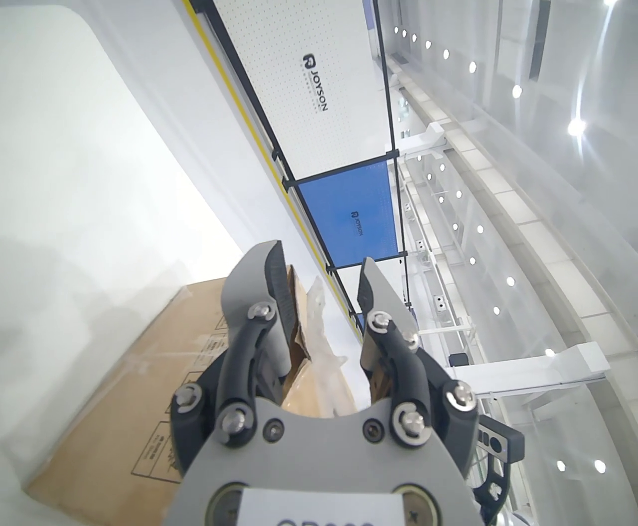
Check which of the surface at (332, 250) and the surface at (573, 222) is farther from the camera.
The surface at (573, 222)
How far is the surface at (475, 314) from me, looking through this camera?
7.59 m
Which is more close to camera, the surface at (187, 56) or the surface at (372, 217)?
The surface at (187, 56)
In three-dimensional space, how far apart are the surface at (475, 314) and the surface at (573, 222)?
3.65 m
